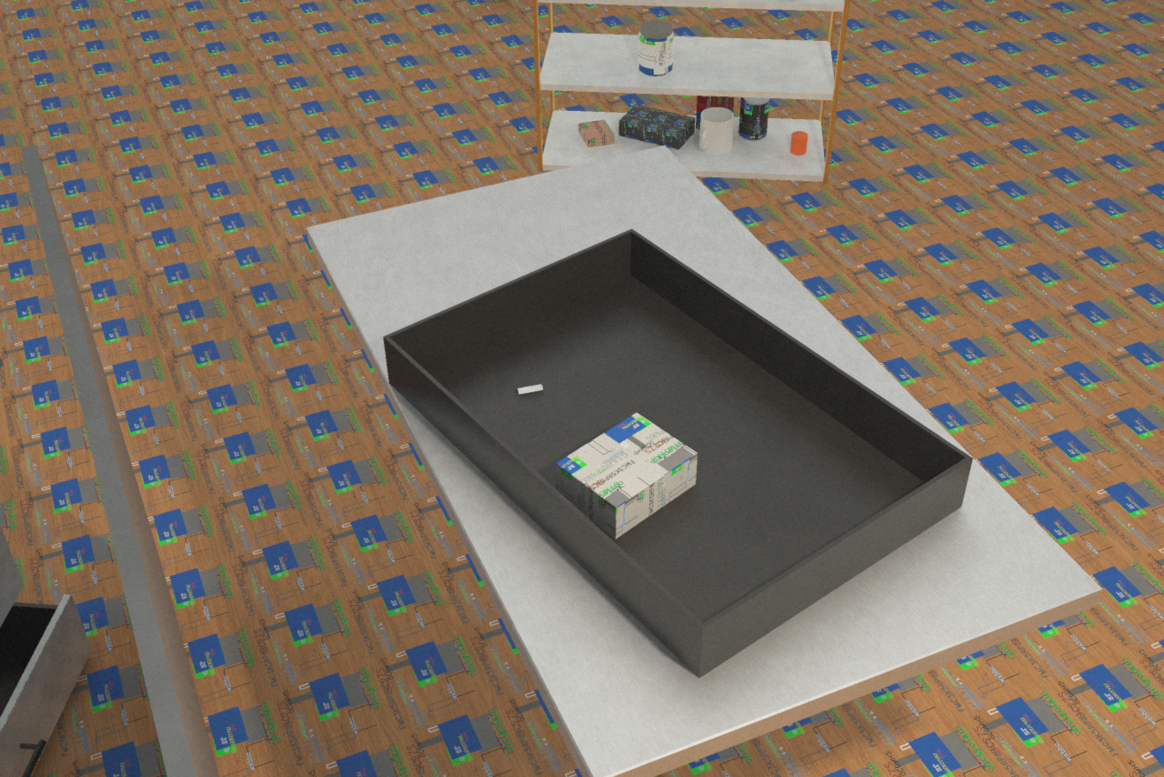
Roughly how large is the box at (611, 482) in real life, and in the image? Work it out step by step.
Physical size ≈ 14.1 cm
Endpoints: (576, 507), (676, 439)
Size in the image = √((676 - 576)² + (507 - 439)²) = 121 px
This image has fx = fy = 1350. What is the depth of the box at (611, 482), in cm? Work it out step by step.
Distance = focal length × physical size / size in the image = 1350 × 14.1 / 121 = 157.3 cm
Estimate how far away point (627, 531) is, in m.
1.519
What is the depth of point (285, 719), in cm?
214.8
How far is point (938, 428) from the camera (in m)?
1.654
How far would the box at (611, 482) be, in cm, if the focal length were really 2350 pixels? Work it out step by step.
Distance = focal length × physical size / size in the image = 2350 × 14.1 / 121 = 273.8 cm
